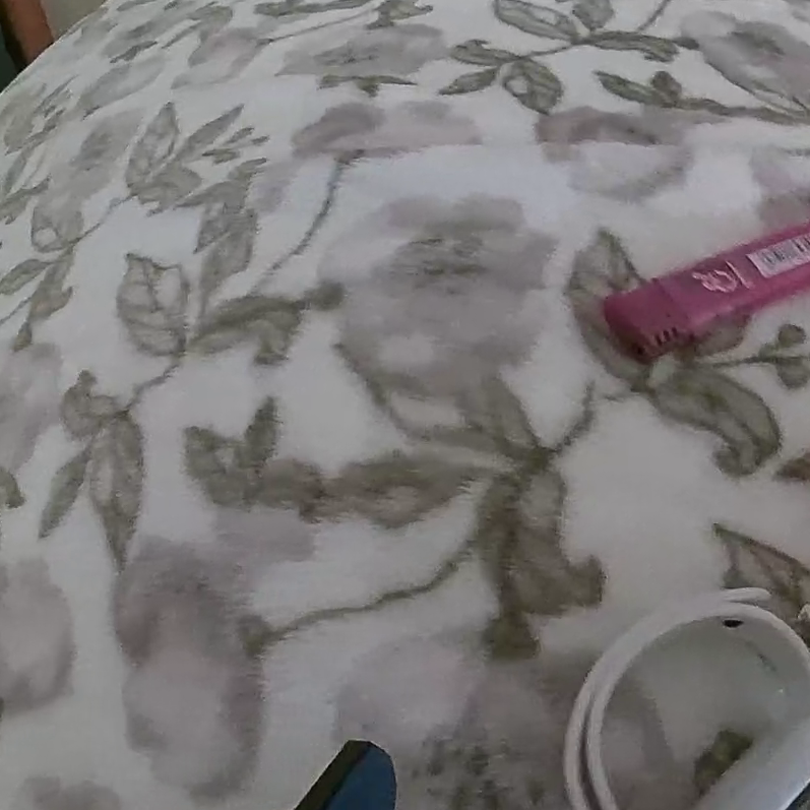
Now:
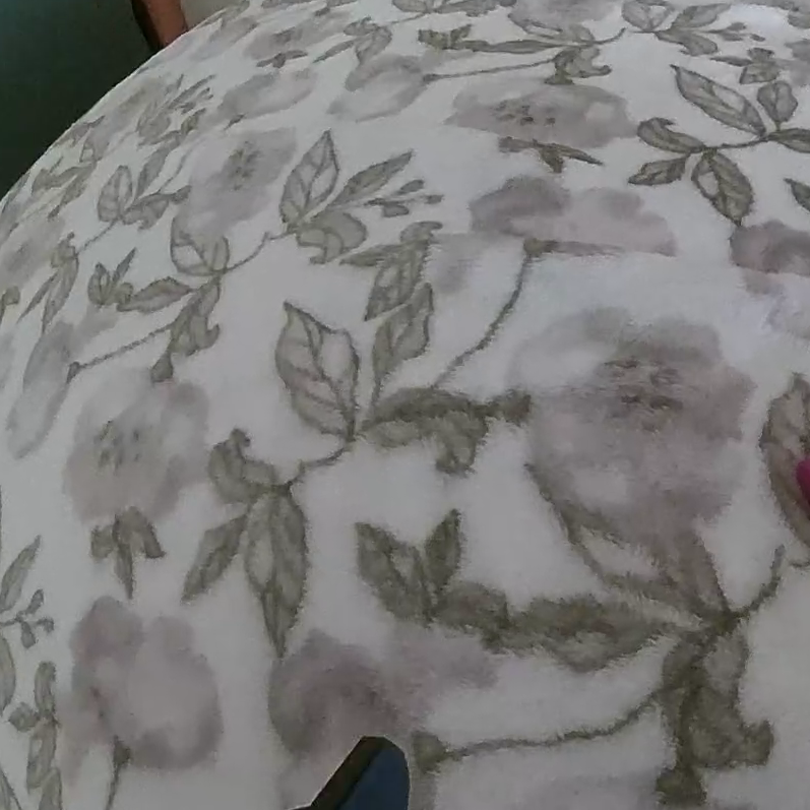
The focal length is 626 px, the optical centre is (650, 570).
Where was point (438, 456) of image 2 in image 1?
[256, 352]
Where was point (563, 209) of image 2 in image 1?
[376, 126]
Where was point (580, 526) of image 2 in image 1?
[386, 389]
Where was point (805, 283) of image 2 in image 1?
[606, 147]
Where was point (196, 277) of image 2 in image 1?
[53, 252]
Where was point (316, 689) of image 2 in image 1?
[152, 592]
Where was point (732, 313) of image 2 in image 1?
[534, 183]
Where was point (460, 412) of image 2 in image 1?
[276, 310]
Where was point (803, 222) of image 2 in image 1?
[612, 104]
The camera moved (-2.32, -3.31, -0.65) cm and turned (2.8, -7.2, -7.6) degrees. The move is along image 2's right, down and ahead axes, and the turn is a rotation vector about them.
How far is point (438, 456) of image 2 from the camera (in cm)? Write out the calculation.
In image 1: (256, 352)
Lens distortion: too large to triangulate
Estimated depth ≈ 15.6 cm
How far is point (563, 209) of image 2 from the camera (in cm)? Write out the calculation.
In image 1: (376, 126)
Lens distortion: too large to triangulate
Estimated depth ≈ 17.9 cm
